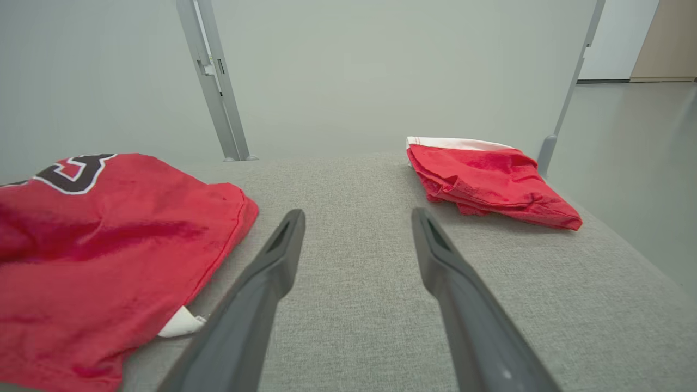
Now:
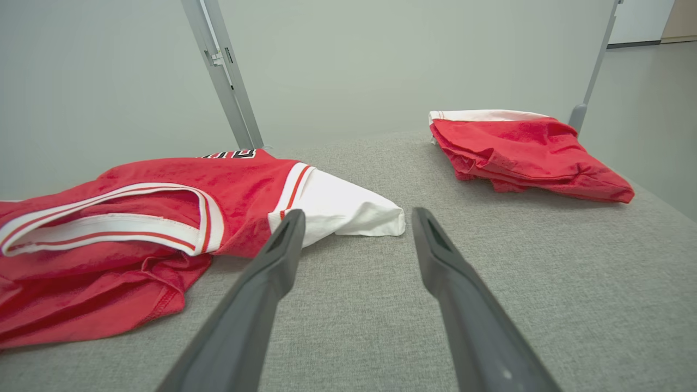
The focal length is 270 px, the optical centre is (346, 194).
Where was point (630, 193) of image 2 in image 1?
[578, 221]
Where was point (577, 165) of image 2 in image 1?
[531, 195]
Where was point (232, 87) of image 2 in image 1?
[222, 97]
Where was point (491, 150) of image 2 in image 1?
[456, 177]
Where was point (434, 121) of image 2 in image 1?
[411, 145]
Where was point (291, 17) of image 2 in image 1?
[284, 36]
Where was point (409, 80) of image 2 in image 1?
[393, 103]
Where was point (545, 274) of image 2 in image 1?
[497, 291]
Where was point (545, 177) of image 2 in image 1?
[503, 203]
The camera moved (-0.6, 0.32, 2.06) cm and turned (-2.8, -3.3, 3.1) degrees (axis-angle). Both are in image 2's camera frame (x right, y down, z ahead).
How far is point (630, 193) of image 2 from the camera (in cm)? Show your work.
Match in image 1: (578, 221)
Lens distortion: too large to triangulate
Depth ≈ 23.3 cm
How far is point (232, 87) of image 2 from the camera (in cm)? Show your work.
Match in image 1: (222, 97)
Lens distortion: small
With the camera's turn undone = (222, 97) rotated by (2.8, 3.3, -3.1) degrees = (233, 91)
Disparity in y = 91 - 87 = 4 px, too small to triangulate
Depth ≈ 70.2 cm
